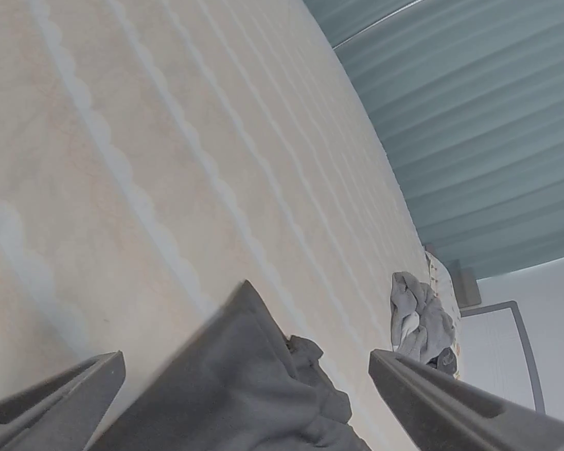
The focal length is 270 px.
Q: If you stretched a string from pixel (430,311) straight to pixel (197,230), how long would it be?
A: about 0.586 metres
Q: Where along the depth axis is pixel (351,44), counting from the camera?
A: about 1.317 metres
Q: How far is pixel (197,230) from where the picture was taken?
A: about 0.187 metres
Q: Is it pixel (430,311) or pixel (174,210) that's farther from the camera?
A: pixel (430,311)
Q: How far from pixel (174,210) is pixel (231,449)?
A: about 0.165 metres
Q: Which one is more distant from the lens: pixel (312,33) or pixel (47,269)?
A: pixel (312,33)
